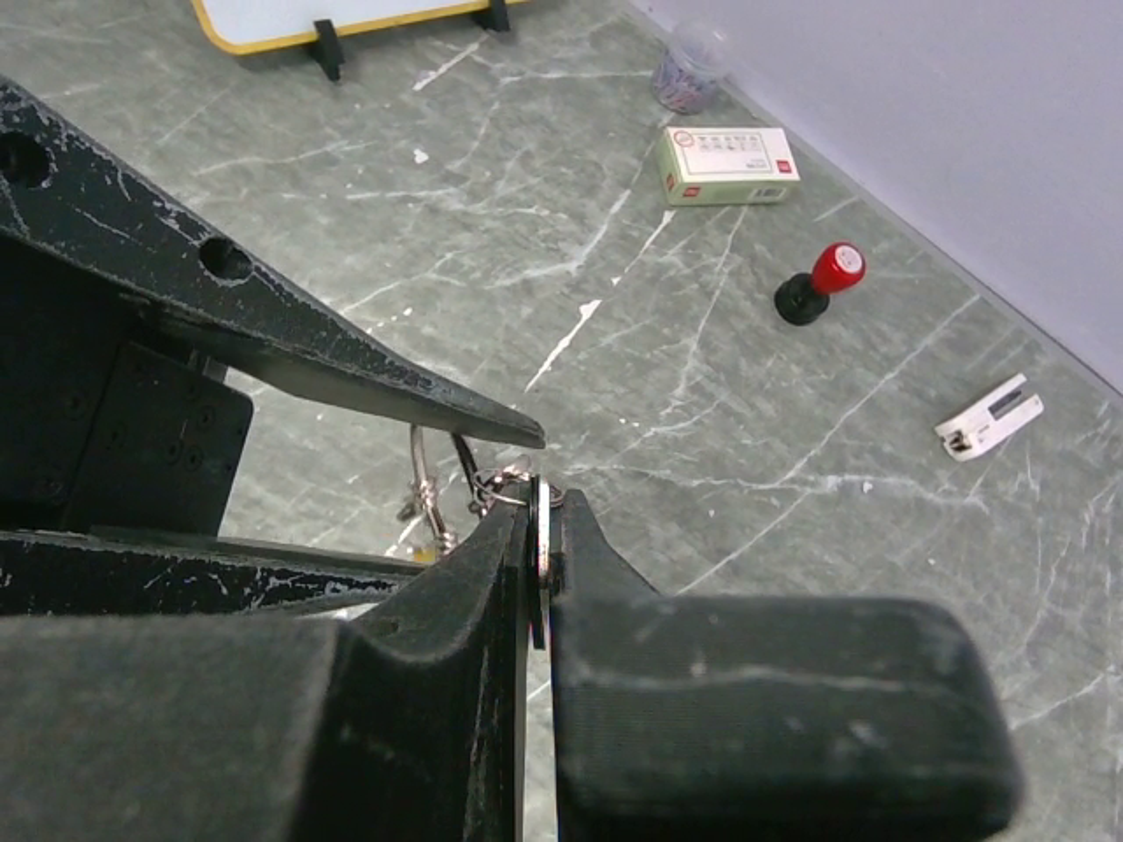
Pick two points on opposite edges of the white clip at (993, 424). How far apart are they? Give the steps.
Real size ≈ 3.7 cm
Edges: (978, 401), (1003, 439)
Apparent size = √((1003 − 978)² + (439 − 401)²) = 45 px
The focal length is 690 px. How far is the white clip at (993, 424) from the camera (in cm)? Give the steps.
Depth = focal length × real size ÷ apparent size = 690 × 3.7 ÷ 45 = 56.7 cm
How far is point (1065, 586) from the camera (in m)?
0.568
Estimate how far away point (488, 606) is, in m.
0.083
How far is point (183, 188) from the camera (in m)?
0.475
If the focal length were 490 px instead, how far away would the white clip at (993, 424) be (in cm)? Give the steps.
Depth = focal length × real size ÷ apparent size = 490 × 3.7 ÷ 45 = 40.3 cm
